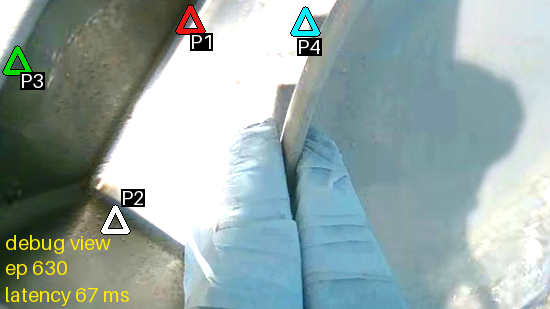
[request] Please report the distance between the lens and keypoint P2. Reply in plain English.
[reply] The camera is separated from keypoint P2 by 16.2 inches.
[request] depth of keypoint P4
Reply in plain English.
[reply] Keypoint P4 appears at a camera distance of 16.6 inches.
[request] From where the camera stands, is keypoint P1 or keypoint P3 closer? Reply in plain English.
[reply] The nearer to the camera, of keypoint P1 and keypoint P3, is keypoint P3.
